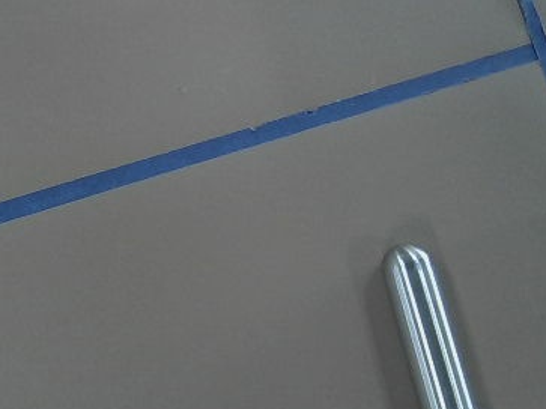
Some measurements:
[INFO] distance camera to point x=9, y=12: 33.2 centimeters
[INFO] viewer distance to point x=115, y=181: 33.6 centimeters
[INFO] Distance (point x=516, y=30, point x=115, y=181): 23.1 centimeters
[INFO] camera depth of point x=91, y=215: 33.2 centimeters
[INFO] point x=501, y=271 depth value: 37.3 centimeters
